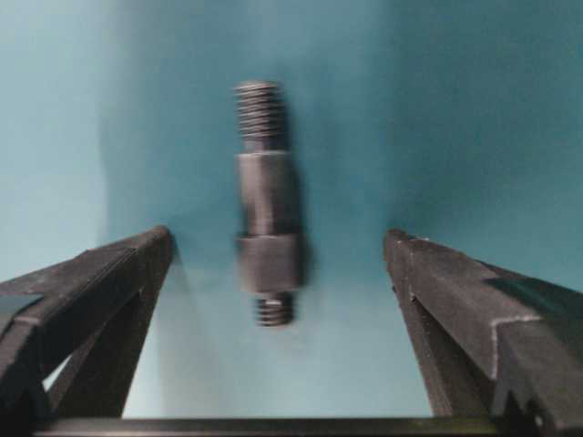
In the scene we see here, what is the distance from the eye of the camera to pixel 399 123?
0.550 feet

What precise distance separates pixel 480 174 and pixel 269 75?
0.221 feet

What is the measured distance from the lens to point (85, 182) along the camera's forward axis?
168mm

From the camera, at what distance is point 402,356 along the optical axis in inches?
7.16

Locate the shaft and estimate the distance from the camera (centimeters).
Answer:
(266,238), 16.0 centimeters

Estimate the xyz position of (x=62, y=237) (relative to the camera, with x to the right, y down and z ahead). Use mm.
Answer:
(-65, 3, 171)

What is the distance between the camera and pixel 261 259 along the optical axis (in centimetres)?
16.1

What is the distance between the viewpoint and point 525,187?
0.174 m

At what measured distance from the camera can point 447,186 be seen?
172 mm

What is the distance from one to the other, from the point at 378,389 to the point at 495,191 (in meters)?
0.070

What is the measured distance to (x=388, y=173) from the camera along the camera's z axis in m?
0.171

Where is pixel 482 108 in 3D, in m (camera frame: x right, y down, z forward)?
(0.055, -0.034, 0.168)

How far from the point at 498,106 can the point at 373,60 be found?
39 mm

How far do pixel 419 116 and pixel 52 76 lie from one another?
102mm

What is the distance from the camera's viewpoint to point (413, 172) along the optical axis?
171 mm
